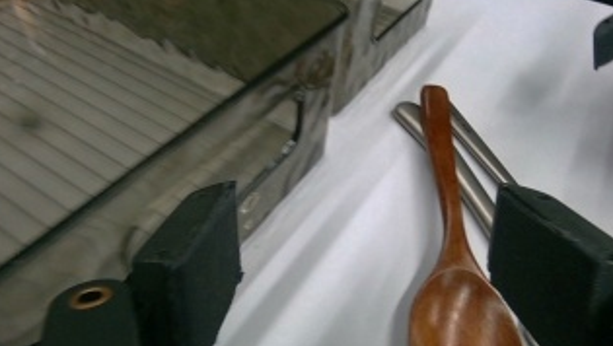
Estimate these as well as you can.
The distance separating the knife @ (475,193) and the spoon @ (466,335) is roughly 8.3 centimetres.
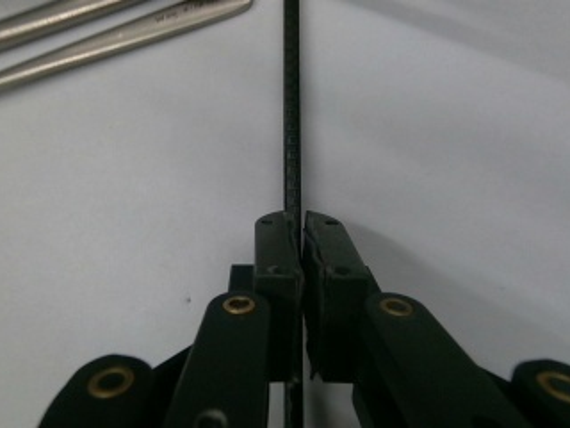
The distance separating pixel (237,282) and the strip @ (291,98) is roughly 7.4 centimetres.
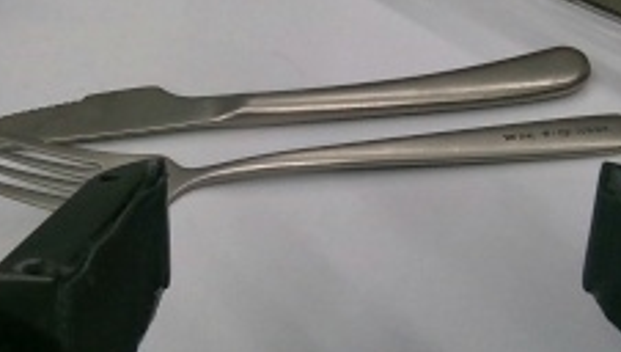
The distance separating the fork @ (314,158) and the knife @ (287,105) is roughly 2.2 centimetres.
